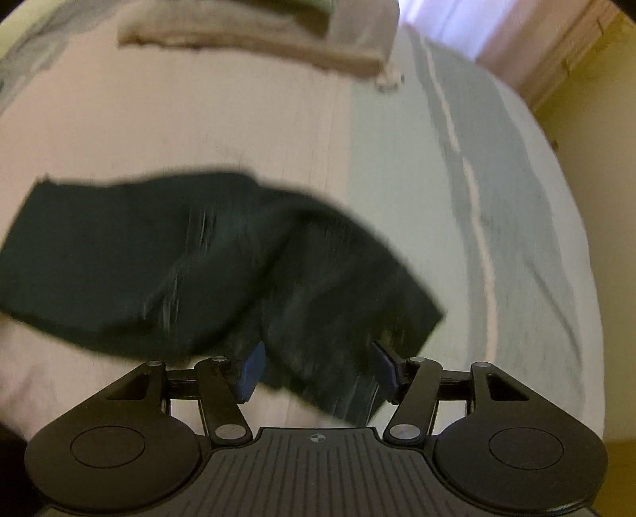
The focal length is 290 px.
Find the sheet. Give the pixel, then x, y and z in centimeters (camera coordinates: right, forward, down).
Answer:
(528, 222), at (50.9, 52.8, -11.5)

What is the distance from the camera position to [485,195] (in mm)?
525

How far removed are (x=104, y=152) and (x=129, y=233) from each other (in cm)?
21.3

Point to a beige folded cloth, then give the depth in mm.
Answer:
(254, 40), 551 mm

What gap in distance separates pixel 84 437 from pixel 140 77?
2.397 feet

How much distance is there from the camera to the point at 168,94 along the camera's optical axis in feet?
1.542

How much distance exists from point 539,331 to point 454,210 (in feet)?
0.942

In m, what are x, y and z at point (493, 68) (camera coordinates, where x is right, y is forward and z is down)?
(1.161, 1.210, -1.265)

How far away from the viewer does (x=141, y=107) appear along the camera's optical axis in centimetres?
44.2

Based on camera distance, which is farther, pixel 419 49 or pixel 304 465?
pixel 419 49

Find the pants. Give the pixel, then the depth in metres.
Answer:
(167,259), 0.307 metres

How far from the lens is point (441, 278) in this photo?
0.413 meters

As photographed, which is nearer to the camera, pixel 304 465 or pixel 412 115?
pixel 304 465

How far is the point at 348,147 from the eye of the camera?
497 mm

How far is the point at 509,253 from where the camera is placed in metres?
0.474

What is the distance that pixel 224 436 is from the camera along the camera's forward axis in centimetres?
5.5

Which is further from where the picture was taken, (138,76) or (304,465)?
(138,76)

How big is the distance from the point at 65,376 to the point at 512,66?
2.275 metres

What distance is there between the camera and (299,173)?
1.448 feet

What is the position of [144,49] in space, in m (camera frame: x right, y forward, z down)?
(-0.442, 0.529, -0.606)
